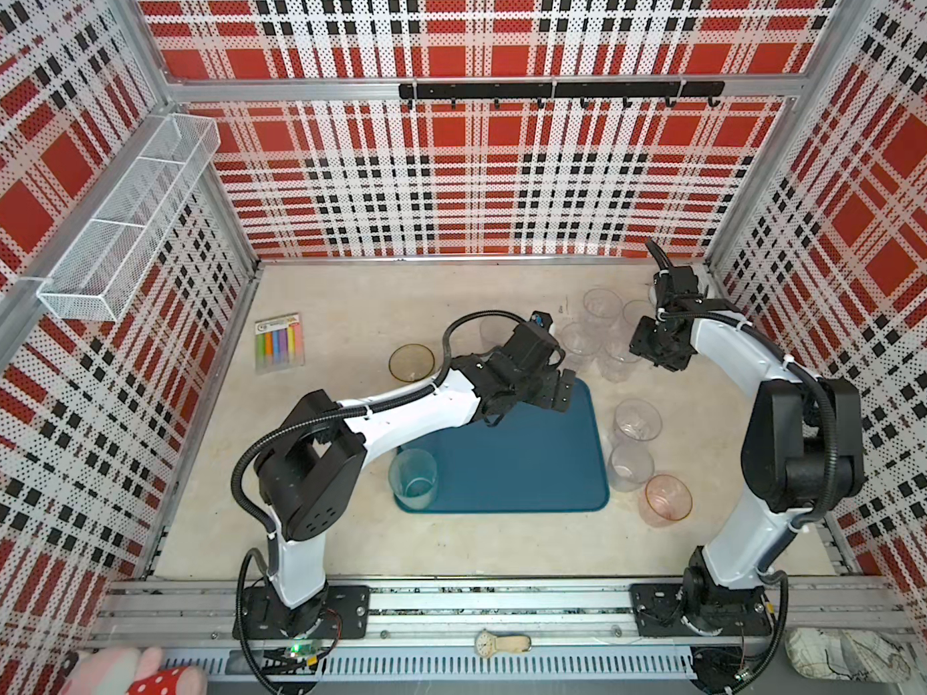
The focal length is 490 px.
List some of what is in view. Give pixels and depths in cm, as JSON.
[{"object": "white wire mesh basket", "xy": [95, 276], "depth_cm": 69.3}, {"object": "clear glass", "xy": [601, 305], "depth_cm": 110.8}, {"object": "beige small figure", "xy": [487, 643], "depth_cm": 70.8}, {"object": "crumpled white cloth", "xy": [822, 655], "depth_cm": 68.3}, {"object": "black hook rail", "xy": [415, 95], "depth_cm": 90.0}]
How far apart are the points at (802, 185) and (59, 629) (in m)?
1.435
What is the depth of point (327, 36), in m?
0.851
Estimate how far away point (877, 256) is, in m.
0.788
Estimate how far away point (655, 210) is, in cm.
117.7
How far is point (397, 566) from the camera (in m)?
0.788
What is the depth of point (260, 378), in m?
1.000
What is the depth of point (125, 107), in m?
0.828
